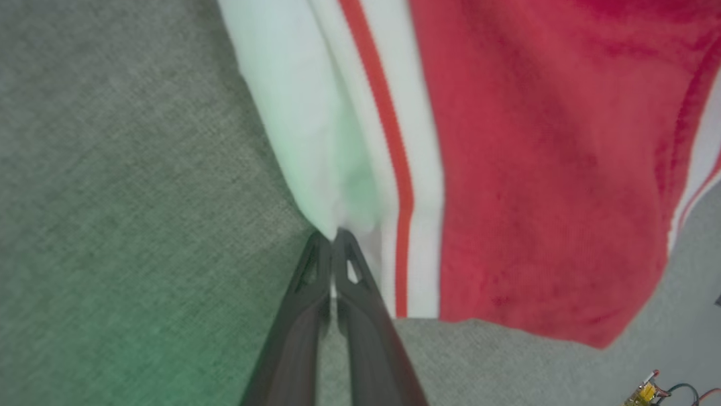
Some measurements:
The spot at (491, 343) lies at roughly 13cm from the camera.
Along the camera's viewing axis, the spot at (673, 290) is 16cm out.
The real-world distance between the spot at (89, 188) and the spot at (673, 290) is approximately 23cm.
